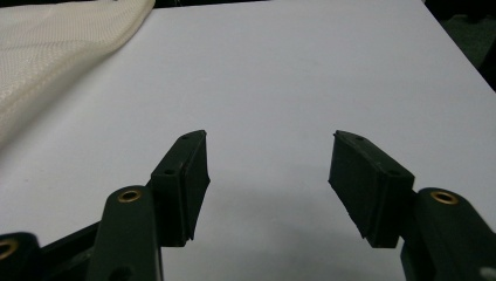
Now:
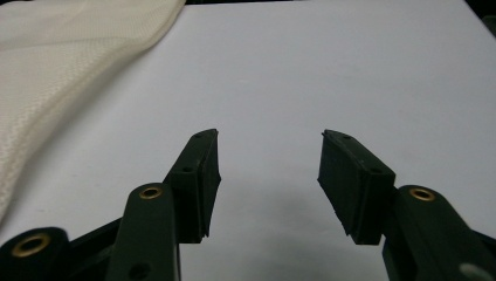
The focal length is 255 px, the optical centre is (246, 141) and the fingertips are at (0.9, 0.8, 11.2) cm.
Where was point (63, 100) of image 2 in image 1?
[16, 103]
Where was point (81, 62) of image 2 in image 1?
[36, 65]
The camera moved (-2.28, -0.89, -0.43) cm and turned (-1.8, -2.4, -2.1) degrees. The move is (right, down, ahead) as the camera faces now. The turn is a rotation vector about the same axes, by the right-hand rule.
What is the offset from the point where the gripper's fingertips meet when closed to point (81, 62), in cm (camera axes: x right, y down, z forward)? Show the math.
Match in image 1: (36, 65)
Lens distortion: small
Corrected for the turn = (36, 65) rotated by (1.8, 2.4, 2.1) degrees = (54, 52)
Shift in x = 54 − 81 = -27 px
Pixels from centre = 54 − 246 = -192 px
Depth = (focal length × move right − pixels from centre × move ahead) ÷ shift = (255 × (-2.28) − (-192) × (-0.43)) ÷ (-27) = (-581.4 − 82.56) ÷ (-27) = -663.96 ÷ (-27) = 24.6 cm
Right of the camera ≈ -16.2 cm
Down from the camera ≈ -7.7 cm
From the fingertips = (right, down, depth) − fingertips = (-16.2, -7.7, 24.6) − (0.9, 0.8, 11.2) = (-17.1, -8.5, 13.4) cm
Would closing now pinch that exact spot? no
